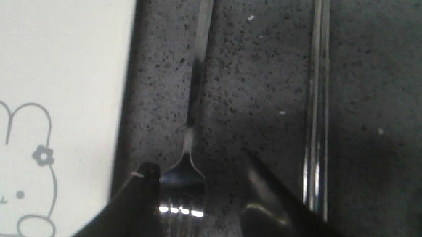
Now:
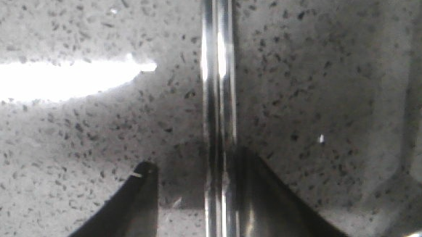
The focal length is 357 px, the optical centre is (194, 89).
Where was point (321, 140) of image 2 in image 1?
[381, 131]
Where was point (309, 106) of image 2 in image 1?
[373, 106]
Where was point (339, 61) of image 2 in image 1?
[391, 81]
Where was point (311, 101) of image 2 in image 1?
[375, 104]
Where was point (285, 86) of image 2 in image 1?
[358, 92]
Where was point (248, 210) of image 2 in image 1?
on the gripper
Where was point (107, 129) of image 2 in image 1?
[243, 105]
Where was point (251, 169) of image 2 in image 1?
on the gripper
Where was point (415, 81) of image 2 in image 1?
out of view
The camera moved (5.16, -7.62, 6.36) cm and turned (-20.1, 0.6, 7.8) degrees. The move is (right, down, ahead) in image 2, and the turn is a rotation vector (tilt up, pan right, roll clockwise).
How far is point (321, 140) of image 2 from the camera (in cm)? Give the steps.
Match in image 1: (381, 131)
Lens distortion: small
Without the rotation = (381, 131) rotated by (20.1, -0.6, -7.8) degrees = (378, -22)
Shift in y = -22 - 140 = -162 px
Pixels from centre = -22 - 89 = -111 px
Depth = (focal length * move down - pixels from centre * move ahead) / shift = (357 * (-7.62) - (-111) * 6.36) / (-162) = (-2720.34 - (-705.96)) / (-162) = -2014.38 / (-162) = 12.4 cm
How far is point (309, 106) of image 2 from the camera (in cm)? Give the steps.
Match in image 1: (373, 106)
Lens distortion: small
Without the rotation = (373, 106) rotated by (20.1, -0.6, -7.8) degrees = (371, -48)
Shift in y = -48 - 106 = -154 px
Pixels from centre = -48 - 89 = -137 px
Depth = (focal length * move down - pixels from centre * move ahead) / shift = (357 * (-7.62) - (-137) * 6.36) / (-154) = (-2720.34 - (-871.32)) / (-154) = -1849.02 / (-154) = 12.0 cm
